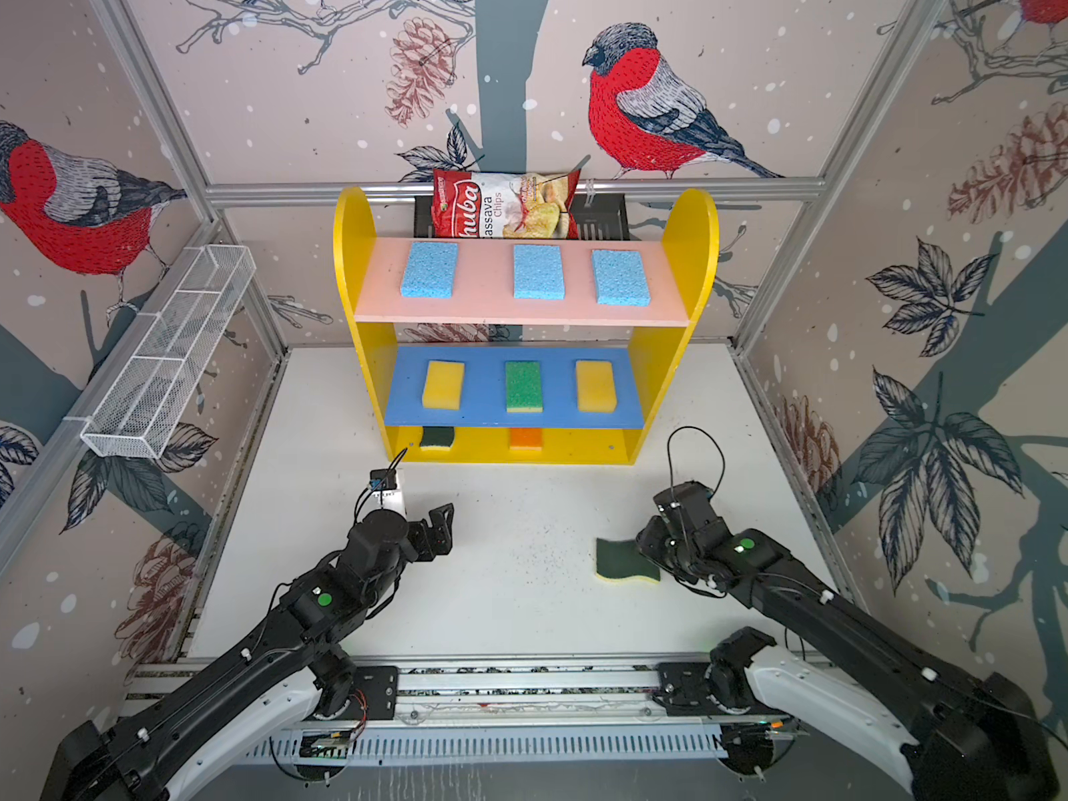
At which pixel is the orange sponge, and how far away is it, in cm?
(521, 438), 102.5 cm
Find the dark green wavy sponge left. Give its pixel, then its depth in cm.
(432, 435), 102.7 cm
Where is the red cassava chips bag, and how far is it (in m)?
(465, 204), 0.881 m
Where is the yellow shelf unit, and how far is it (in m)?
(486, 351), 1.271 m
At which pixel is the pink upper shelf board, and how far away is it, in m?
(484, 293), 0.740 m
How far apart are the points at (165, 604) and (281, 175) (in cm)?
81.2
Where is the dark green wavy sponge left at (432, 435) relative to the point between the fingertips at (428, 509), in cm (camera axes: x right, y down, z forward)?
-1.8, -10.1, 21.9
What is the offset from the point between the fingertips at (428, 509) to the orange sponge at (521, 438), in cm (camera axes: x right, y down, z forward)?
17.1, -9.4, 21.8
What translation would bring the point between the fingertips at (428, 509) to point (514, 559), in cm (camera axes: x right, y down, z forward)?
14.7, 10.9, 7.6
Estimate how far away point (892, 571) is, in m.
0.810
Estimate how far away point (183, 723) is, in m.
0.453
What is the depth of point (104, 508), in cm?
72.1
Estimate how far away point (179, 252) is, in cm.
89.5
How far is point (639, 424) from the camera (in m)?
0.908
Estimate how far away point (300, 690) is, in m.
0.608
